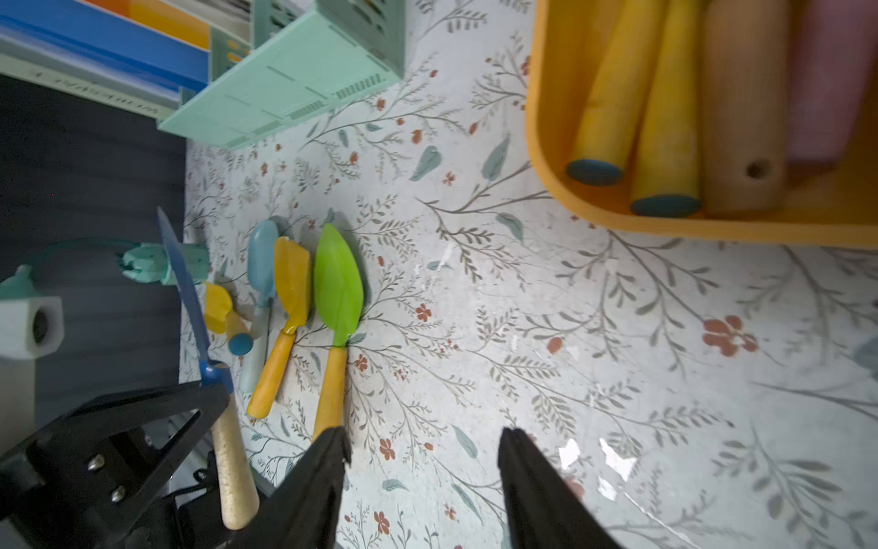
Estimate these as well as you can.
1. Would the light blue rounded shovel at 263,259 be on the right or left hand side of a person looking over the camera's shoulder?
Left
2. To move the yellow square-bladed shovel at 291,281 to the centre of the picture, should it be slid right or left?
Right
